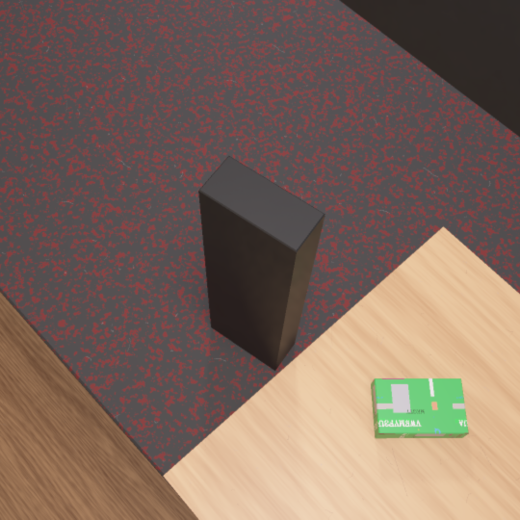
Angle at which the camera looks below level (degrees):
65 degrees
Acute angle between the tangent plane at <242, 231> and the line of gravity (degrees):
0 degrees
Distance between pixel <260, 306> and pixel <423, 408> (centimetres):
18.7 centimeters
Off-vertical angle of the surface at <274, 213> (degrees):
90 degrees
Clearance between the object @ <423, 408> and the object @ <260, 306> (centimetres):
7.8 centimeters
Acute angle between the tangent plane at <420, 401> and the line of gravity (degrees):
90 degrees
